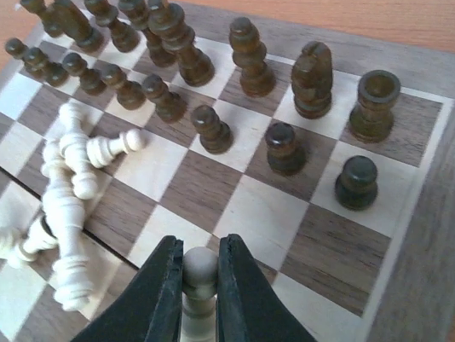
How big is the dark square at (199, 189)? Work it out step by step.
True size ≈ 3.0 cm
Edge pixels: (184, 219), (215, 161)
Size in pixels = √((215 - 184)² + (219 - 161)²) = 66 px
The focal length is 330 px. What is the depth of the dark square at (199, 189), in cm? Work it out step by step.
Distance from the camera = focal length × true size / size in pixels = 330 × 3.0 / 66 = 15.0 cm
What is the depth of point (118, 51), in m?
0.210
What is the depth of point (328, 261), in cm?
12.3
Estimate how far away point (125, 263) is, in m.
0.149
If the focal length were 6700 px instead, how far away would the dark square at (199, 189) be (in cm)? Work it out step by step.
Distance from the camera = focal length × true size / size in pixels = 6700 × 3.0 / 66 = 304.5 cm
